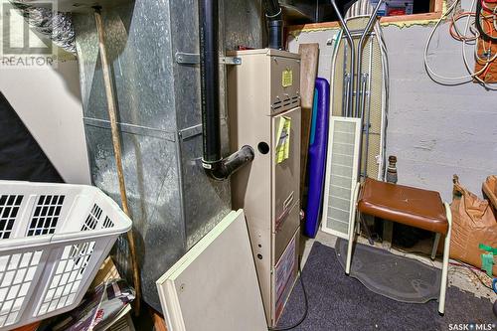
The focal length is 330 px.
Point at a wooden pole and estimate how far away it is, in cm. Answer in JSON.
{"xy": [118, 151], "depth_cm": 149.4}
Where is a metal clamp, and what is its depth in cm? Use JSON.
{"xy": [196, 59], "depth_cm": 136.7}
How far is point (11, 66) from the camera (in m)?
1.586
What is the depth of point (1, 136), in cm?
150.8
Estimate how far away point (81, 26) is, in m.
1.550
